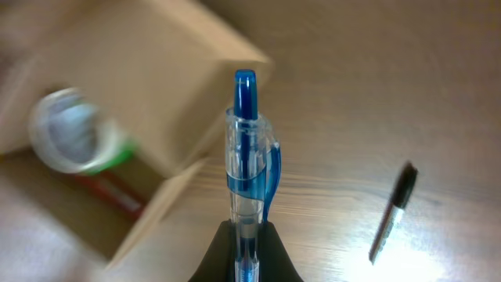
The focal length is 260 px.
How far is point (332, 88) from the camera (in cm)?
30.5
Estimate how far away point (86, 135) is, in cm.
33.9
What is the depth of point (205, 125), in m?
0.265
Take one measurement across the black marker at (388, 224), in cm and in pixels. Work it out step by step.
True size ≈ 13.7 cm
Edges: (373, 263), (412, 166)
Size in the image = √((412 − 373)² + (263 − 166)²) = 105 px
